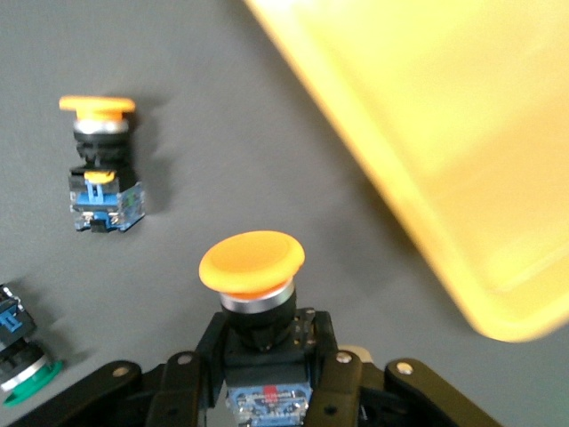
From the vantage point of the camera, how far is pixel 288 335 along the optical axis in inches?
5.35

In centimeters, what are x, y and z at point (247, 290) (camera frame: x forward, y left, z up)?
(12.0, 1.4, -2.6)

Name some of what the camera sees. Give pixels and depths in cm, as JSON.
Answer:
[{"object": "held yellow button", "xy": [252, 265], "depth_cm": 12.7}, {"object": "green button", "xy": [21, 369], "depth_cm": 24.0}, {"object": "yellow tray", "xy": [444, 132], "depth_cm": 22.8}]

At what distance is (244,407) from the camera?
13.7 centimetres

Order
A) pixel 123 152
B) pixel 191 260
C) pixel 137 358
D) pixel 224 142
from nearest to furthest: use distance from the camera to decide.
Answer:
pixel 123 152, pixel 224 142, pixel 191 260, pixel 137 358

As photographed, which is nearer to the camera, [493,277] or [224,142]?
[224,142]

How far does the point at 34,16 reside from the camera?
201 millimetres

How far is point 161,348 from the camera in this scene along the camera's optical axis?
26.9 centimetres

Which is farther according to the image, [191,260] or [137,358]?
[137,358]

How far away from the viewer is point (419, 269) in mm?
259

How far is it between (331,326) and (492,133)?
0.18 meters

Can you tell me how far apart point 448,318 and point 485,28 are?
0.21 metres

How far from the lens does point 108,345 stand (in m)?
0.27

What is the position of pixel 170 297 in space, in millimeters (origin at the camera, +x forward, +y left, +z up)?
(257, 87, -62)

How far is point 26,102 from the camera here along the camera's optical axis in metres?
0.21

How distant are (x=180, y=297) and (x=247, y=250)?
0.14 m

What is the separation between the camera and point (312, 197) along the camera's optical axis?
0.24 m

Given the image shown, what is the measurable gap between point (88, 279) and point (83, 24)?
0.556ft
